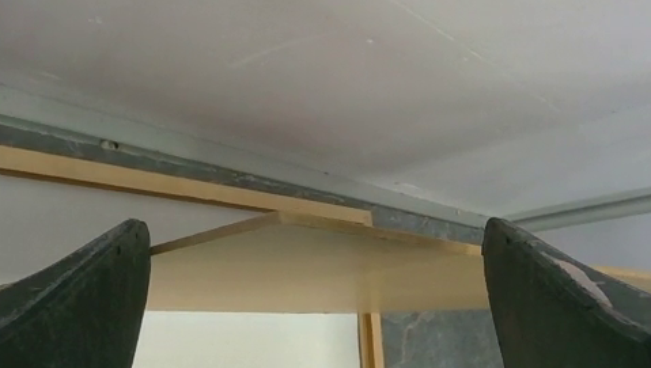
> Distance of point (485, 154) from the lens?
617 millimeters
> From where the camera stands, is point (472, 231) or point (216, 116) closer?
point (216, 116)
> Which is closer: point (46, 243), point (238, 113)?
point (46, 243)
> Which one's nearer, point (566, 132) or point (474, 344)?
point (566, 132)
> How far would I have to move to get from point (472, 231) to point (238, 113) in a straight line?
468 millimeters
